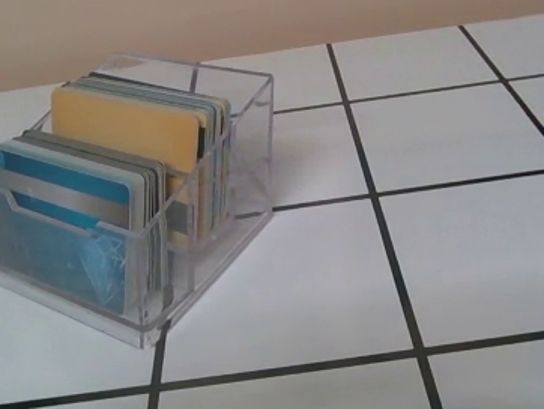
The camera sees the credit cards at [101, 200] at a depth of 23.8 cm.
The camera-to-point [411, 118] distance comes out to 35.1 cm.
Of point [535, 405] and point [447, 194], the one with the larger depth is point [447, 194].
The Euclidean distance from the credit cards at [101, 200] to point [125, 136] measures 3.3 cm.
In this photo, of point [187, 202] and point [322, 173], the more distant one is point [322, 173].
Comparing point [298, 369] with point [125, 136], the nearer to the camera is point [298, 369].
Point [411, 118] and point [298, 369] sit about 18.8 cm from each other.
